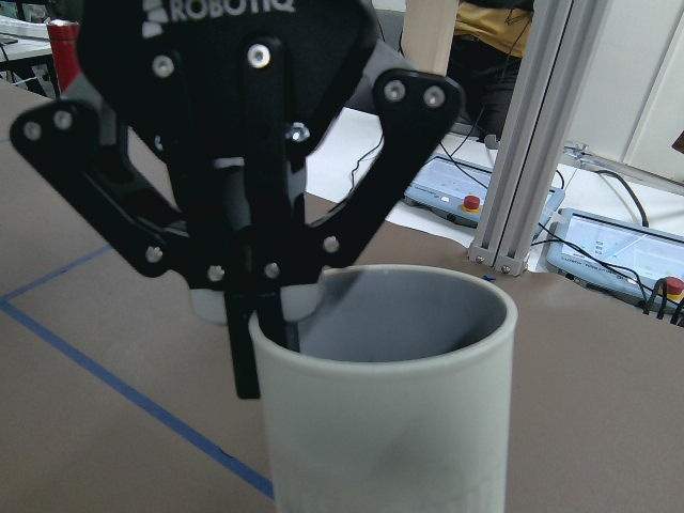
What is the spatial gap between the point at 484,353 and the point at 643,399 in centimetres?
41.4

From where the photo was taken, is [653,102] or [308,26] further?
[653,102]

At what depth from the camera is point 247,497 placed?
35.0 centimetres

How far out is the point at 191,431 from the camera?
1.284ft

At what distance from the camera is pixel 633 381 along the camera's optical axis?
472mm

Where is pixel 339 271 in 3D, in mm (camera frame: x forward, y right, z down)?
(180, -1, 6)

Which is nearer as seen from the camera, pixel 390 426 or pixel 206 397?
pixel 390 426

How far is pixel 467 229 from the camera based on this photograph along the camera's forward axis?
35.28 inches

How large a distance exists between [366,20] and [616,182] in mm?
1174

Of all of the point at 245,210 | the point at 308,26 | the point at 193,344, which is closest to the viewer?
the point at 308,26

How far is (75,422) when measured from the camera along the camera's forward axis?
0.390 metres

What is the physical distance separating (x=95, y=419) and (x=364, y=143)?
95.3 cm

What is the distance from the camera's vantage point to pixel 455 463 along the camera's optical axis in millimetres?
137

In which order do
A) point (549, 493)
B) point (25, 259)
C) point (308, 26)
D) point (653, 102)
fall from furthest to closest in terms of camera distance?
point (653, 102)
point (25, 259)
point (549, 493)
point (308, 26)

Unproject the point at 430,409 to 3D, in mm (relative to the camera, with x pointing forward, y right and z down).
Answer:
(129, 23, 41)

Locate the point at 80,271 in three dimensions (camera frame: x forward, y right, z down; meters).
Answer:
(0.550, -0.293, 0.019)

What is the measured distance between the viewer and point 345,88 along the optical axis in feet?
0.437

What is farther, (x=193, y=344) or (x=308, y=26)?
(x=193, y=344)

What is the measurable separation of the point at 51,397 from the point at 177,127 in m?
0.367

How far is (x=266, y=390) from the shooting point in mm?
147

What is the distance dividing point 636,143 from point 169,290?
2.264m

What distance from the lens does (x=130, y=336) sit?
18.61 inches

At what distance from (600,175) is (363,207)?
3.862 feet
